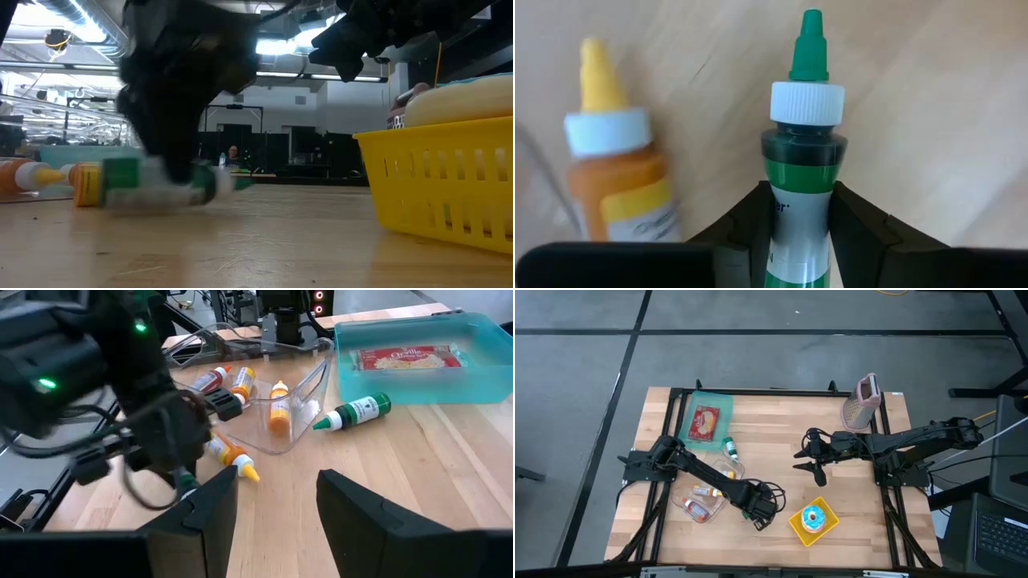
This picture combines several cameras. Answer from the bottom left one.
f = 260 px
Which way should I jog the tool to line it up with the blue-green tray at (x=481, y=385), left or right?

right

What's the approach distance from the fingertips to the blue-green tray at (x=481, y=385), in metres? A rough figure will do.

0.27

